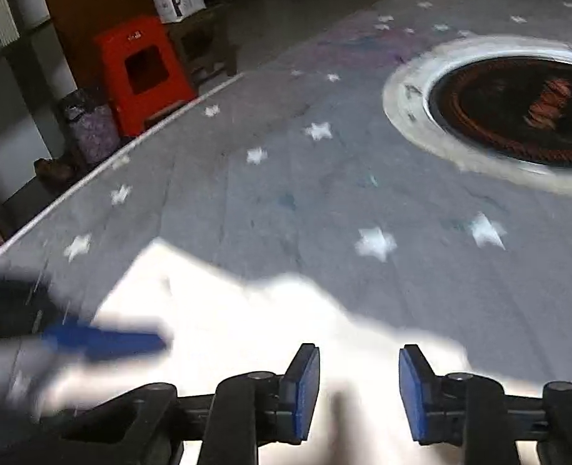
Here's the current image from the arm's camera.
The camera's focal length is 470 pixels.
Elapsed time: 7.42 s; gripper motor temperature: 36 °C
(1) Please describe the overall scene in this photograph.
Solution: A grey surface decorated with white star shapes fills much of the view, with a cream-coloured fabric item lying on it in the foreground. Dark gripper fingers are visible along the lower edge, and a large round design with a dark centre and a pale border appears at the upper right. A red object and some other items stand beyond the edge of the surface at the upper left.
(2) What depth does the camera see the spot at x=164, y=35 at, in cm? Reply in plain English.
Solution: 183.7 centimetres from the camera.
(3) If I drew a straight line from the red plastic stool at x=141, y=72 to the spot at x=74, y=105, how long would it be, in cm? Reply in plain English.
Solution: I'd say 34.3 centimetres.
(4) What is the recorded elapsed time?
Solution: 7.42 s
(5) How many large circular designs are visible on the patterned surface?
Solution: There is one large circular design.
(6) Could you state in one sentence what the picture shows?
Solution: The picture shows a gripper positioned over pale fabric on a grey, star-patterned surface.
